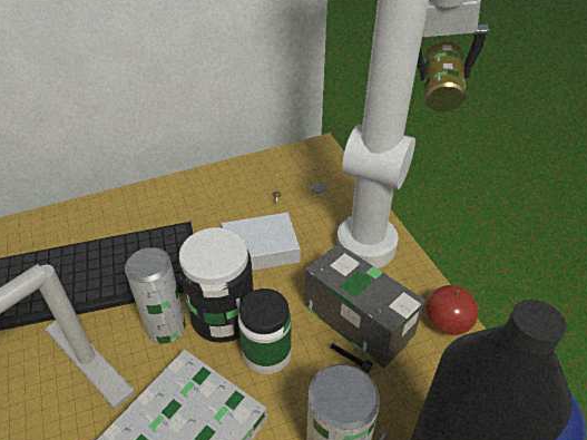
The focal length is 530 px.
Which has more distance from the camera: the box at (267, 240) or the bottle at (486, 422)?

The box.

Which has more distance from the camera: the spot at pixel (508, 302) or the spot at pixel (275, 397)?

The spot at pixel (508, 302).

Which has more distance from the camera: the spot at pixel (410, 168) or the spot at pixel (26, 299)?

The spot at pixel (410, 168).

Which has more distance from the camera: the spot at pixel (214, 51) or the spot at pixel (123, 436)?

The spot at pixel (214, 51).

